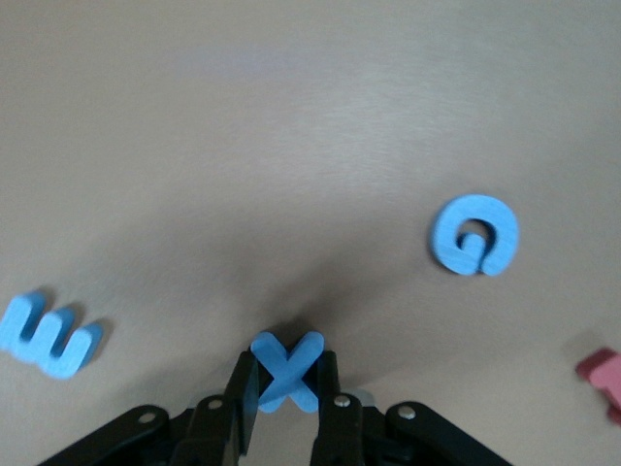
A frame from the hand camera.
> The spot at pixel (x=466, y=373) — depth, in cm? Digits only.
15.5
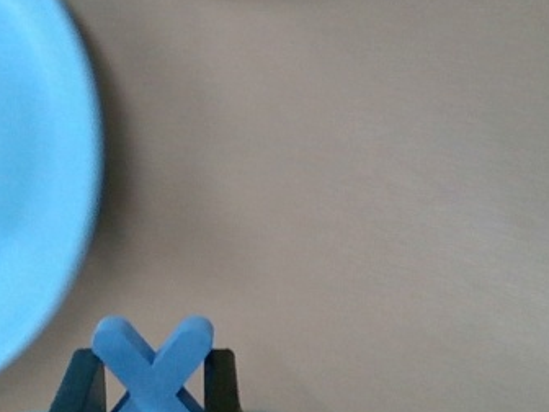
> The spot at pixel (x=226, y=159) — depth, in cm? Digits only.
23.9
